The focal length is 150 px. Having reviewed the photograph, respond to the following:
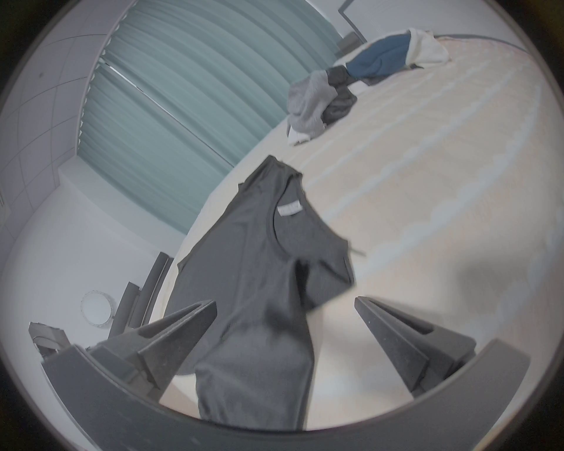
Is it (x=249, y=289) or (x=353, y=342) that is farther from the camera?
(x=249, y=289)

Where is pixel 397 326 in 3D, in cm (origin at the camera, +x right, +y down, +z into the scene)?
(5.1, 4.4, 4.9)

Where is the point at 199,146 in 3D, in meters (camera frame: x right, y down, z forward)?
(-0.888, -0.850, 1.405)

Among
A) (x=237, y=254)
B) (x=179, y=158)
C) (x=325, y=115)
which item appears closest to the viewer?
(x=237, y=254)

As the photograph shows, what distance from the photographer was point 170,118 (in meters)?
1.143

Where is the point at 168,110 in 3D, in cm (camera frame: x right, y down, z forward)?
(-115.1, -117.1, 108.5)

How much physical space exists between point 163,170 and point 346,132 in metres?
2.142

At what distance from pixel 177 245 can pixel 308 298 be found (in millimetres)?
2694

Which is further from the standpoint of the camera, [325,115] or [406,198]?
[325,115]

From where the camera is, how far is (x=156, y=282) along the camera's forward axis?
5.316ft

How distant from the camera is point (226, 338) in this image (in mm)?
150

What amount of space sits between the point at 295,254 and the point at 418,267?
0.373 ft

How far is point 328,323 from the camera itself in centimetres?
9.9

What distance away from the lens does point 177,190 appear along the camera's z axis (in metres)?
1.774

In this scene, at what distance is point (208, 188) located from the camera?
5.838 feet

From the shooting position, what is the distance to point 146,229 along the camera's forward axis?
1.842m

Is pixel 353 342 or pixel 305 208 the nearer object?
pixel 353 342

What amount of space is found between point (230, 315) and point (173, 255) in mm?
2518

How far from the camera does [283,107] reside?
47.05 inches

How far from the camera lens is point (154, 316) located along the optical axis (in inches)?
22.03

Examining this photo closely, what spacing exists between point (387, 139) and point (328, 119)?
0.669 feet

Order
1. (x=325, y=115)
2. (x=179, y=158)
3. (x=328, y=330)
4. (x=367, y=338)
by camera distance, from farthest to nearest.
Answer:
(x=179, y=158)
(x=325, y=115)
(x=328, y=330)
(x=367, y=338)

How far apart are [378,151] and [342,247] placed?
0.135 m
